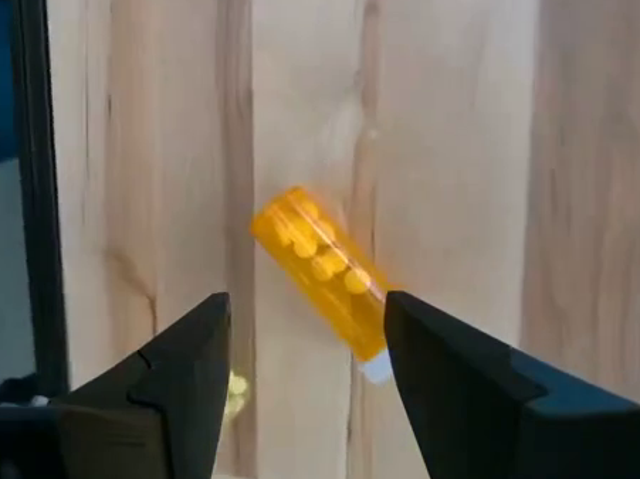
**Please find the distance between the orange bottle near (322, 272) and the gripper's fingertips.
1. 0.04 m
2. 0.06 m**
1.

